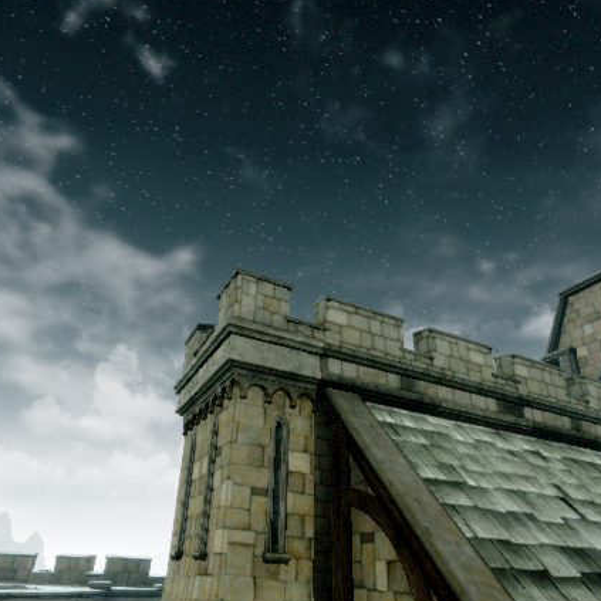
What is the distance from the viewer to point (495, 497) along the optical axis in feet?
26.0

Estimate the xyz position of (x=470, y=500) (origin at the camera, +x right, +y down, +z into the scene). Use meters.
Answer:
(2.90, 3.47, 7.50)

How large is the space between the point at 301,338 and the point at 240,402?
1859mm

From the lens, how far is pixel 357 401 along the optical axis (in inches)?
367

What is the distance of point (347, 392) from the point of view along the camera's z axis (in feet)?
31.3

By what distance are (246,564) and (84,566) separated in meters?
21.0

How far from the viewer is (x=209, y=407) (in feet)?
30.9

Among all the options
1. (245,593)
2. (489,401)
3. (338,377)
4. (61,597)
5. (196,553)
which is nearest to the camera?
(245,593)

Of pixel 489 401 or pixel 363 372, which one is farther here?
pixel 489 401

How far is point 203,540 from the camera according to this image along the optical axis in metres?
7.87

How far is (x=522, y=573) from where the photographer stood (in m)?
6.17

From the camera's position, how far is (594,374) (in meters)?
19.7

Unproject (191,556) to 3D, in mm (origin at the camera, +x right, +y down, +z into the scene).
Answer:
(-2123, 5006, 8236)

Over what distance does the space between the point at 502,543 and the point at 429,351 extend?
518 centimetres

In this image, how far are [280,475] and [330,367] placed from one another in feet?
8.18

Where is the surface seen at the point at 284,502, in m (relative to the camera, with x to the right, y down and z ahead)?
(-0.29, 3.72, 7.87)

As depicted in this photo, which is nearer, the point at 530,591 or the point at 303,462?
the point at 530,591

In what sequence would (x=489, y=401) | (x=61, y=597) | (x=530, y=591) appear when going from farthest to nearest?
(x=61, y=597) > (x=489, y=401) > (x=530, y=591)

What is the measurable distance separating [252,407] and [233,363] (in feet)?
3.01

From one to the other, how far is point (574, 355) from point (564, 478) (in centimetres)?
1235

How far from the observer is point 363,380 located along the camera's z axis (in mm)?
9786

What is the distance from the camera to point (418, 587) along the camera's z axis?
593 centimetres

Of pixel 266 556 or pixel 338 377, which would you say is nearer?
pixel 266 556
